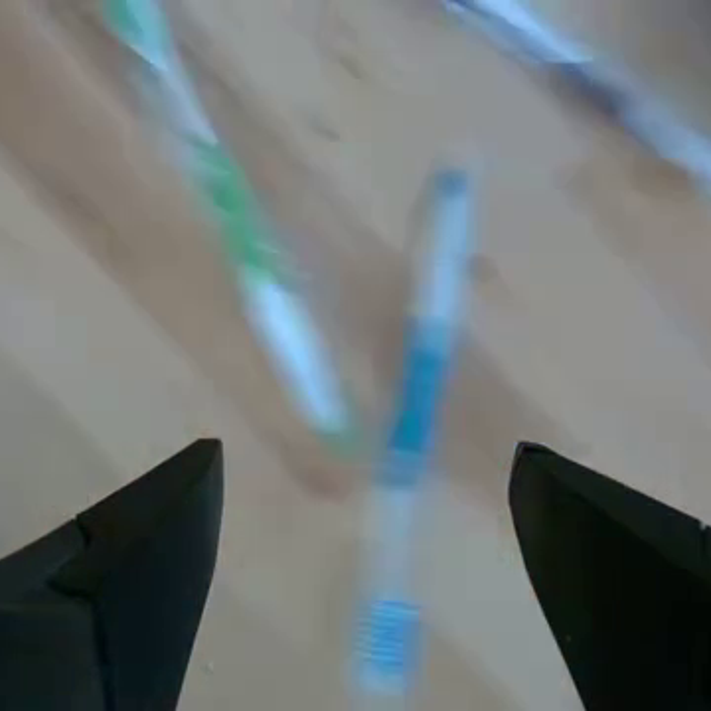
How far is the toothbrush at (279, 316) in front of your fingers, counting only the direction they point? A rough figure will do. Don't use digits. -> twelve centimetres
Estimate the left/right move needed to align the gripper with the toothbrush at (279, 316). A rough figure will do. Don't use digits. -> left two centimetres
